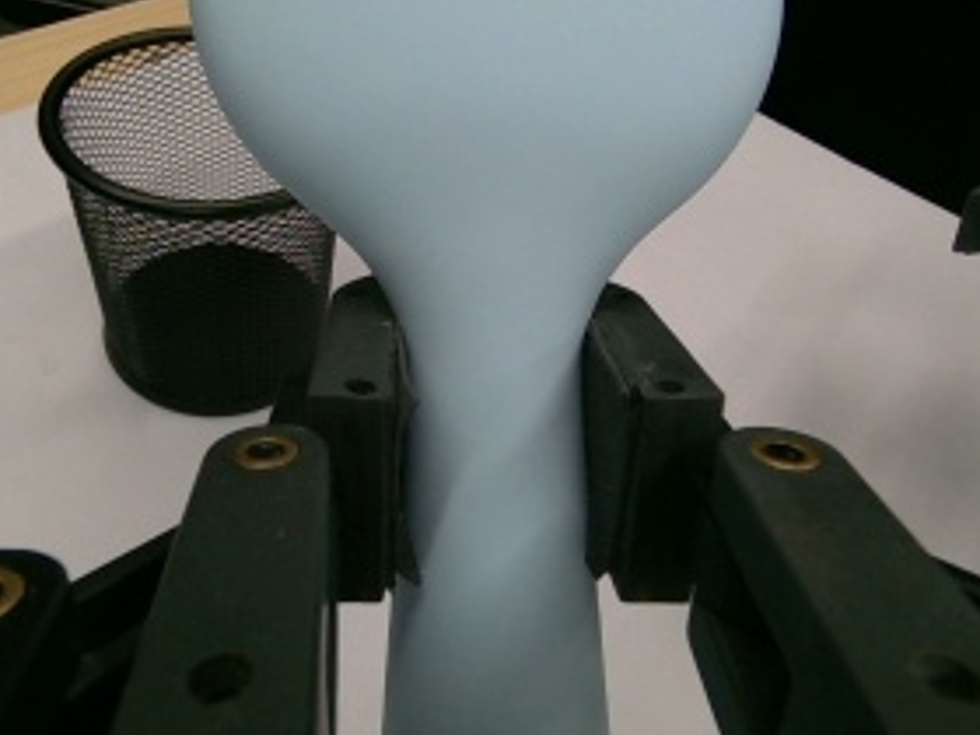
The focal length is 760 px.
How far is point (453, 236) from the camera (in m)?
0.09
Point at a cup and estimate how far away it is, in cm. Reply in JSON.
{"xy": [204, 246], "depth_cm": 20.7}
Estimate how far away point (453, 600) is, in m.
0.09
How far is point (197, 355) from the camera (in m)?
0.24
